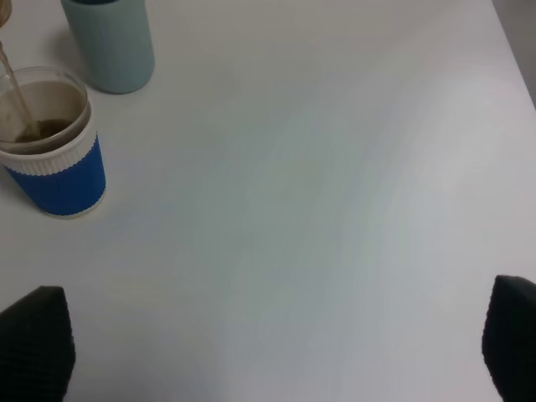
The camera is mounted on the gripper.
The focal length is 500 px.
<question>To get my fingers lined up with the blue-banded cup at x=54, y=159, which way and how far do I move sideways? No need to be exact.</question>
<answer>left by 13 centimeters</answer>
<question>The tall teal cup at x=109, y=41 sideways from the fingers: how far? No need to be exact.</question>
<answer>left by 13 centimeters</answer>
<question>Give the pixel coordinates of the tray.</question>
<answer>I'd need a view that shows the tray, and this one doesn't.</answer>
